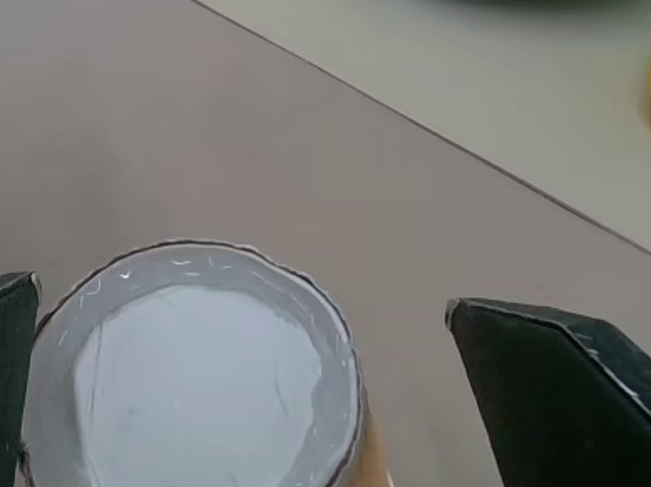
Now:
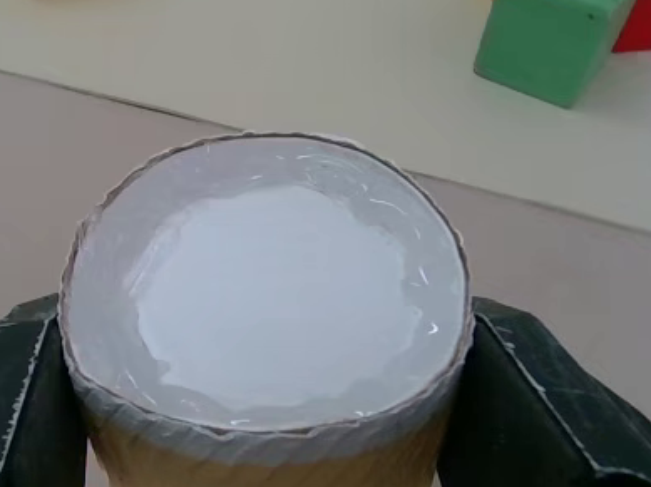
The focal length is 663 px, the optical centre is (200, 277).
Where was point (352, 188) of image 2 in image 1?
moved
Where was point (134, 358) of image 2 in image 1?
moved
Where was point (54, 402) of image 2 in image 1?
on the gripper
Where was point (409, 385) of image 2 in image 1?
moved
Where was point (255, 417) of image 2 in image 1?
moved
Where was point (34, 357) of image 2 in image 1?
on the gripper
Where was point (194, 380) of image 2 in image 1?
moved
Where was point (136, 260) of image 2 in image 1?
moved
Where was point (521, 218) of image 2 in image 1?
out of view
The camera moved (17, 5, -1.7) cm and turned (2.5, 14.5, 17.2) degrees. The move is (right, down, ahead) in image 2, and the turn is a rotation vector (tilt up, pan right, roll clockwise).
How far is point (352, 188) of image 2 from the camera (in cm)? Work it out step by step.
Same point in image 1: it moved, so can't triangulate
Depth by eye: about 9.5 cm
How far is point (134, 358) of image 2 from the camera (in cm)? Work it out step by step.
Same point in image 1: it moved, so can't triangulate
Depth by eye: about 7.7 cm
